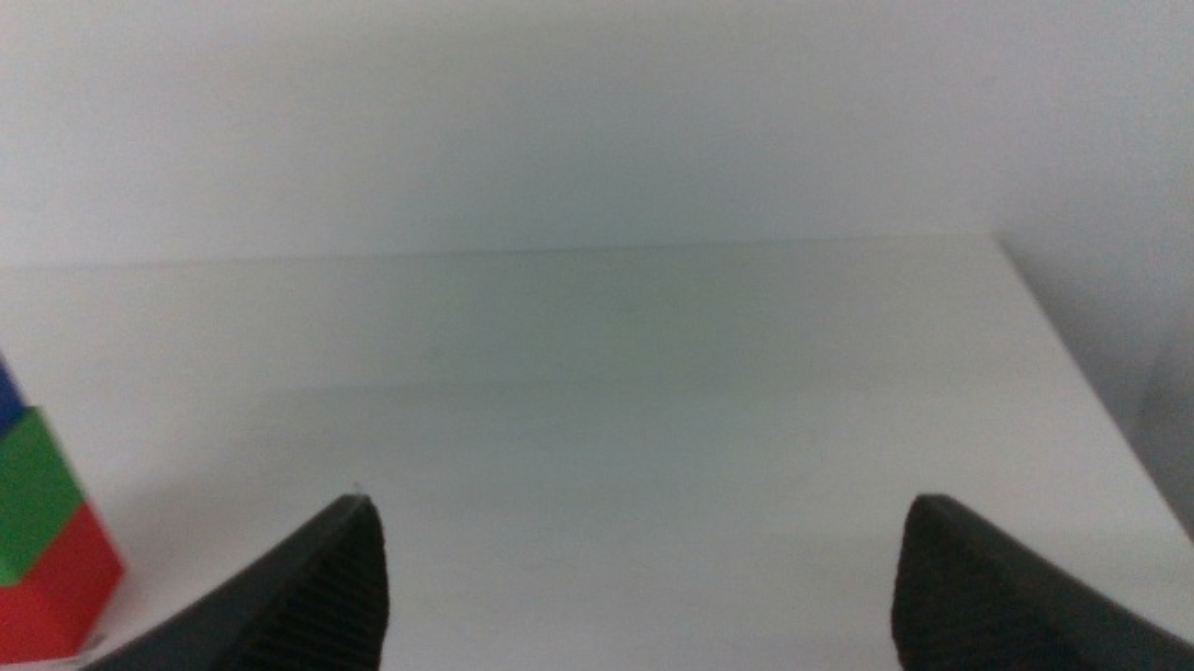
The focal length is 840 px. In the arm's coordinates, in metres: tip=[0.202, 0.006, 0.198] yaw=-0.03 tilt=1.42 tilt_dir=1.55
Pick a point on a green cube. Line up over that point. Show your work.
Green cube: pixel (40, 491)
Going straight down, the gripper lands: below the image
Offset right in the image ≈ -0.242 m
Offset up in the image ≈ 0.179 m
Image right, in the arm's axes = (cos(yaw), sin(yaw)) = (cos(-0.03), sin(-0.03)) = (1.000, -0.030)
Image up, in the arm's axes = (-sin(yaw), cos(yaw)) = (0.030, 1.000)
Move = offset right · image right + offset up · image up = -0.242 · (1.000, -0.030) + 0.179 · (0.030, 1.000) = (-0.237, 0.186) m
Goal = tip + move = (0.202, 0.006) + (-0.237, 0.186) = (-0.035, 0.192) m
Length of the move = √((-0.237)² + 0.186²) = 0.301 m
Lined up already (within 0.02 m)? 0.301 ≥ 0.02, so no
